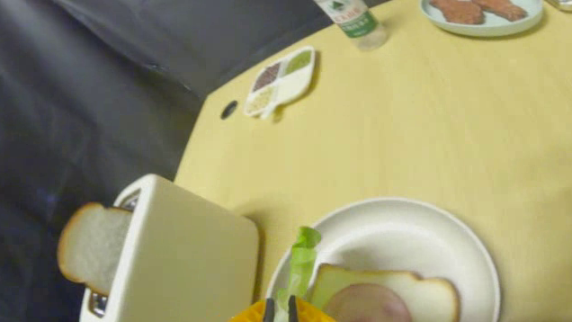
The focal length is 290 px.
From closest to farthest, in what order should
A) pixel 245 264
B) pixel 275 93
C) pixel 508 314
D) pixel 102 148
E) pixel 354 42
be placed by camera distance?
1. pixel 508 314
2. pixel 245 264
3. pixel 354 42
4. pixel 275 93
5. pixel 102 148

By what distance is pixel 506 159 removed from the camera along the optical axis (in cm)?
22.2

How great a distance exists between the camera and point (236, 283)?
291 millimetres

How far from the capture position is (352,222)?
0.895ft

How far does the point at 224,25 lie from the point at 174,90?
0.309m

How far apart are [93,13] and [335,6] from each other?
0.759 meters

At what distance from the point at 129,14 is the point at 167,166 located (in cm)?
56.9

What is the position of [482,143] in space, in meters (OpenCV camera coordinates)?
(0.195, -0.026, 0.248)

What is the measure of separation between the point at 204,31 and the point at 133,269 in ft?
2.548

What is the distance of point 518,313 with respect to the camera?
139mm

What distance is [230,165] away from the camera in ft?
1.704

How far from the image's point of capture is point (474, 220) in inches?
8.39

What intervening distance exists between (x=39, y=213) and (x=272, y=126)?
2.161 ft

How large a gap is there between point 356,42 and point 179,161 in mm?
671

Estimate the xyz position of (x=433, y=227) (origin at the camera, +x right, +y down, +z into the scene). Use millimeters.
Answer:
(125, 61, 223)

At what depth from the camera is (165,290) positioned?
22.5cm

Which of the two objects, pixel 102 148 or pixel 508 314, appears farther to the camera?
pixel 102 148

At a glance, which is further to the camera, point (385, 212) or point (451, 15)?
point (451, 15)

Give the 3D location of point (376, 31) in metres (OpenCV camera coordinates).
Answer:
(0.147, -0.250, 0.429)

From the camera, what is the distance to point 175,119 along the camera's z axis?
907 mm

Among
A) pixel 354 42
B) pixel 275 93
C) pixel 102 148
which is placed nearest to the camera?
pixel 354 42

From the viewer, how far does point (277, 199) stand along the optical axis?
39.0cm

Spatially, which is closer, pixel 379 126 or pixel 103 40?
pixel 379 126
